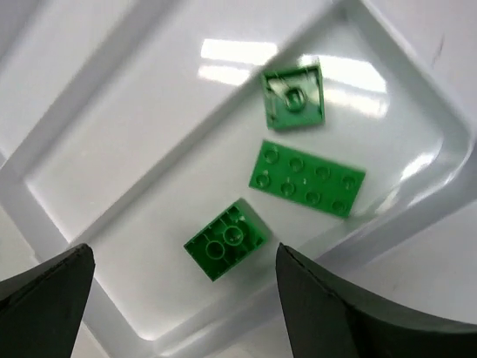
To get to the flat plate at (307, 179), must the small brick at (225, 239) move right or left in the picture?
right
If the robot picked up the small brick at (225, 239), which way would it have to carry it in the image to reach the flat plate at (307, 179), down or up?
up
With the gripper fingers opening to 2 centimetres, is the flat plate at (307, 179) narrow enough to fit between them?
no
